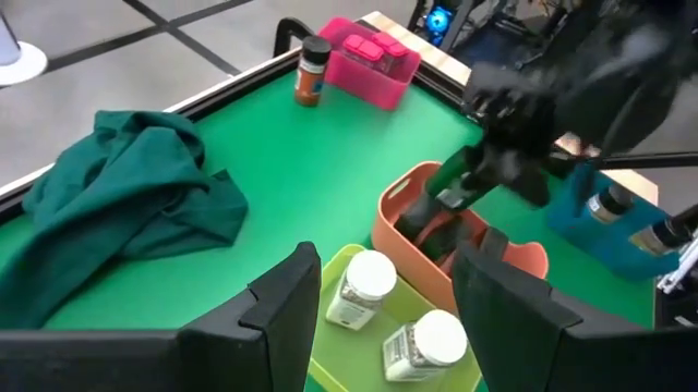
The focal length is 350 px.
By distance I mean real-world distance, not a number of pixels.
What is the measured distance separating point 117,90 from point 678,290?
209.3 cm

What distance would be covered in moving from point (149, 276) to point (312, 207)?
0.212m

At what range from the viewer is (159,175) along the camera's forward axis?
1.236ft

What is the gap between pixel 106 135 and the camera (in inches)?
17.36

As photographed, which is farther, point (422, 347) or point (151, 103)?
point (151, 103)

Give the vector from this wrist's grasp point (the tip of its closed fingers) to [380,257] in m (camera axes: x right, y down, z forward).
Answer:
(0.017, 0.038, 0.235)

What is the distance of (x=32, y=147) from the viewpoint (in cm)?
138.1

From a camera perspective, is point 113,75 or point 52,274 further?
point 113,75

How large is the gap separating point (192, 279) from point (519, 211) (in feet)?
1.686

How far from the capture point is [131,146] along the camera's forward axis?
0.393m

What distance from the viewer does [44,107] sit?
1503 millimetres

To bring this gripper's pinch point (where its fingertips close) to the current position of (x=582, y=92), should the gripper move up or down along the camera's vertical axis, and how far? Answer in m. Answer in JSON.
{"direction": "up", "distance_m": 0.097}

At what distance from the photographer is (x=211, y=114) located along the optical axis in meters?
0.547

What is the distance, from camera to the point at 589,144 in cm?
27.3

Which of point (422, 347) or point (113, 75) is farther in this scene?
point (113, 75)

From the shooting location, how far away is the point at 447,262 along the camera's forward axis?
0.412m

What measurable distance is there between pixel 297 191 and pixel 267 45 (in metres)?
1.984

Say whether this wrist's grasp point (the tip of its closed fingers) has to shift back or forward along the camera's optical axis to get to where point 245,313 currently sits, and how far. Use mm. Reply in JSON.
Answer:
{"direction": "back", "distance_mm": 46}

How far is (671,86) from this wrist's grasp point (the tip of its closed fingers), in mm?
252

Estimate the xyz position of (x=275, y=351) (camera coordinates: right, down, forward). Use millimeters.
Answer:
(-14, 27, 63)

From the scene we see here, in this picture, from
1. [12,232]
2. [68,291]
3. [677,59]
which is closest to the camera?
[677,59]

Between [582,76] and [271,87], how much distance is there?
49.1cm

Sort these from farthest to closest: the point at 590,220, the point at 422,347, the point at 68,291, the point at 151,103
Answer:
the point at 151,103, the point at 590,220, the point at 68,291, the point at 422,347

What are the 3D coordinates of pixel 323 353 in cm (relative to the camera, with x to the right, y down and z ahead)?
(-3.1, 16.7, 38.1)

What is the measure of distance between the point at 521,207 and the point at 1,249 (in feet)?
2.293

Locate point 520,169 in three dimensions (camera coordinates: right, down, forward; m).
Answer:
(0.147, -0.026, 0.308)

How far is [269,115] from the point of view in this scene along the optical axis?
578mm
